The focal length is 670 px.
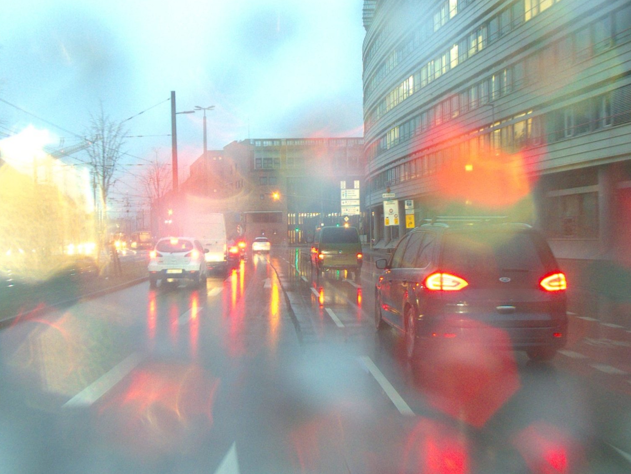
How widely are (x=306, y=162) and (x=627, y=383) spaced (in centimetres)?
7277

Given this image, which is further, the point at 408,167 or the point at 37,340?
the point at 408,167

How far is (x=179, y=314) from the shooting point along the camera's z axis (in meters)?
21.8

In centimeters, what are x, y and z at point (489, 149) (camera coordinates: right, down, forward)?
(947, -453, 3702)

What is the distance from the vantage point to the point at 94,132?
23990 millimetres

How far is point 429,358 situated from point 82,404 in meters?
3.74

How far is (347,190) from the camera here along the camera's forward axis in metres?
79.6

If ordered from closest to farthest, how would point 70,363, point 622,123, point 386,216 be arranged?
1. point 70,363
2. point 622,123
3. point 386,216

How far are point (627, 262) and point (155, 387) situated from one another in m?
27.0

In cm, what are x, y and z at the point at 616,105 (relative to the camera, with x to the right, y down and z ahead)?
(1298, -538, 2953)

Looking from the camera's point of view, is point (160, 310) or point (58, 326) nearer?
point (58, 326)

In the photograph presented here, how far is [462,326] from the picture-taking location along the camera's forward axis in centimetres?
748

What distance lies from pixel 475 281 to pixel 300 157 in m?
72.6

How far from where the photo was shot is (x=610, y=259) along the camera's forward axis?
3069 centimetres

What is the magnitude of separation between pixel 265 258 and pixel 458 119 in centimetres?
2635

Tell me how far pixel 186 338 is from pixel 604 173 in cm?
2070

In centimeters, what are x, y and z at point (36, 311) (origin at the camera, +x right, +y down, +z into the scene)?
(-546, 138, 1305)

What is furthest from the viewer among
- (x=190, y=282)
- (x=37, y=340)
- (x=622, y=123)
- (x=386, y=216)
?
(x=386, y=216)

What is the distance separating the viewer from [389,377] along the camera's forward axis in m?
7.59

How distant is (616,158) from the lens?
1173 inches

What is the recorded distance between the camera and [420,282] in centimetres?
763

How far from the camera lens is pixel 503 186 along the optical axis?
36901 millimetres

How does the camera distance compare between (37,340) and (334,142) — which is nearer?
(37,340)
